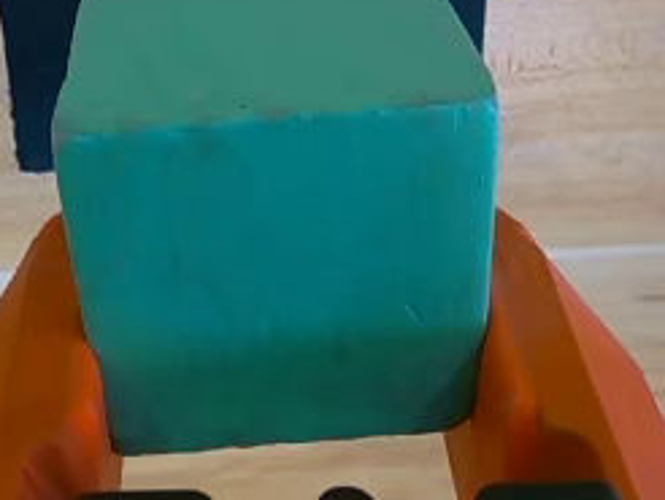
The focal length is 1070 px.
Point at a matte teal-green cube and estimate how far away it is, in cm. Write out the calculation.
Pixel: (279, 122)
Edges: (66, 219), (497, 183)
Apparent span = √((497 − 66)² + (219 − 183)²) = 433 px
Physical span ≈ 4.0 cm
Distance = focal length × physical span ÷ apparent span = 1070 × 4.0 ÷ 433 = 9.9 cm
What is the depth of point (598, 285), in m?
0.25
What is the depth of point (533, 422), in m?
0.10
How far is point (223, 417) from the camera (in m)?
0.11
